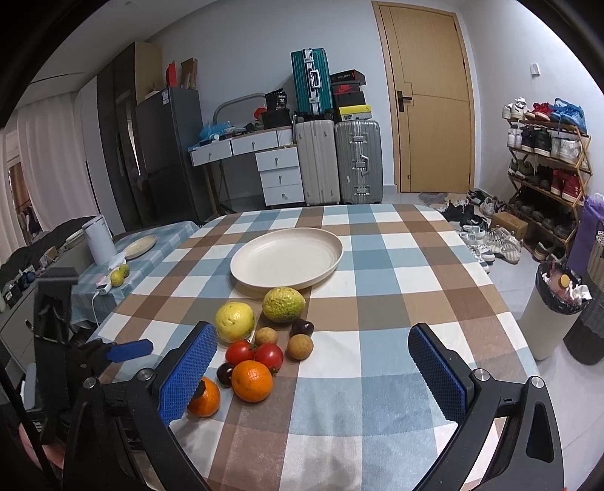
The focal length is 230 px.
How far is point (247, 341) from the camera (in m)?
0.241
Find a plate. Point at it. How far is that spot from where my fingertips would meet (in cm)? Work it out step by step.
Where the fingertips would meet: at (314, 325), depth: about 12.9 cm
Plate: at (296, 258), depth: about 42.2 cm
Ahead = object depth - fingertip depth = 42.2 - 12.9 = 29.3 cm
Right of the fingertips: about -3.0 cm
Down from the fingertips: about -4.2 cm
Straight-line distance = sqrt(ahead^2 + right^2 + down^2) = sqrt(29.3^2 + (-3.0)^2 + (-4.2)^2) = 29.8 cm
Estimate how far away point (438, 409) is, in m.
0.160
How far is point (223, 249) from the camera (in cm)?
50.8
